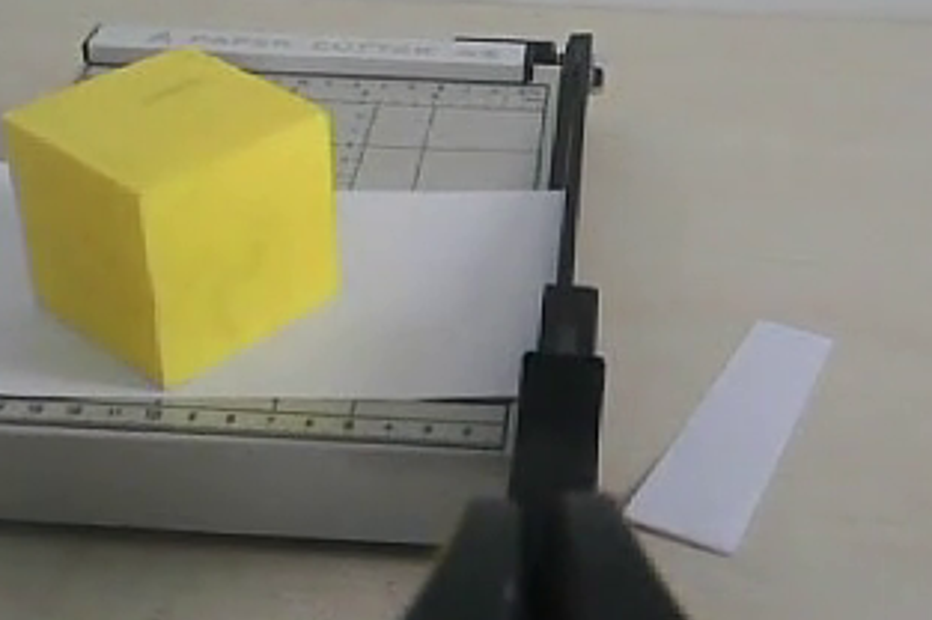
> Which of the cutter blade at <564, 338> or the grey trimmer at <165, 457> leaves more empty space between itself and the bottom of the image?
the cutter blade
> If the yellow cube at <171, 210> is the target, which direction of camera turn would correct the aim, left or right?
left
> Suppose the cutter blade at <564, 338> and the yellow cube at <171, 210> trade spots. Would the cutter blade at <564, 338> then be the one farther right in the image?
no
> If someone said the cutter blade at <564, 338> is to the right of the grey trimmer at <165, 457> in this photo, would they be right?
yes
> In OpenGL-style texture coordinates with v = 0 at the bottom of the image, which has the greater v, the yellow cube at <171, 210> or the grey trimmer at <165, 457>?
the yellow cube
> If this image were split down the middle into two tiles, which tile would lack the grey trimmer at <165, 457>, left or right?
right
